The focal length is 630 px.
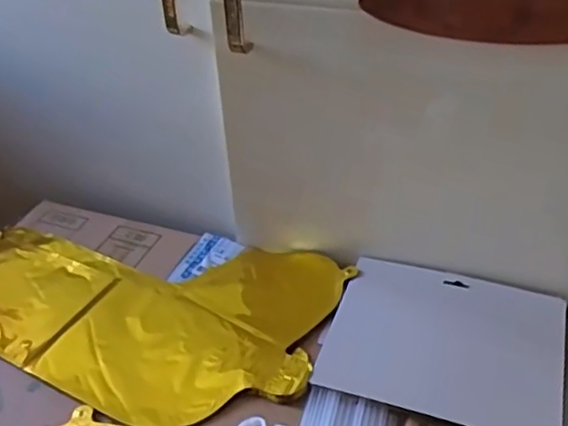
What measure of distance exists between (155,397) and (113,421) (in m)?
0.04

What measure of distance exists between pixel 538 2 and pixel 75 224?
536mm

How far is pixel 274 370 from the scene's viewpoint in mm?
541

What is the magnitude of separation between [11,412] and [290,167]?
1.117ft

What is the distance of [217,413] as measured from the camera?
51.5 cm

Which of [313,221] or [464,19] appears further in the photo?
[313,221]

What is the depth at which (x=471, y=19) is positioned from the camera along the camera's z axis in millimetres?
471

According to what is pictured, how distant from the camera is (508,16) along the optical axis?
0.46 meters

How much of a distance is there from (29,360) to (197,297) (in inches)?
6.24

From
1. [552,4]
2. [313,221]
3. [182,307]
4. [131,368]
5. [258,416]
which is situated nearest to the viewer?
[552,4]

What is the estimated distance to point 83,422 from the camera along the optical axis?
20.07 inches

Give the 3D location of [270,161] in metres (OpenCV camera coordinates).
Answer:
(-0.014, -0.053, 0.651)

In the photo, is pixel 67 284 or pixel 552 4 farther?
pixel 67 284

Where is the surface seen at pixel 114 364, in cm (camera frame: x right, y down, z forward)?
(-14.8, 13.2, 55.8)

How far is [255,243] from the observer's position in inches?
26.88

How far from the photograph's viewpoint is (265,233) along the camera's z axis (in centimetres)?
67.8

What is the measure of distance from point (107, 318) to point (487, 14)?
1.388 feet

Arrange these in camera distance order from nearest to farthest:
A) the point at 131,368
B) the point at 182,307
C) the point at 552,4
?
the point at 552,4 → the point at 131,368 → the point at 182,307

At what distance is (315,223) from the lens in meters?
0.69

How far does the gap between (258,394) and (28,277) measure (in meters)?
0.28

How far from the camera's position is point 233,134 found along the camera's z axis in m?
0.62

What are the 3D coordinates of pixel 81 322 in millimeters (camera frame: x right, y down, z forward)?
(-190, 102, 598)

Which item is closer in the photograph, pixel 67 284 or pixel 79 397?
pixel 79 397
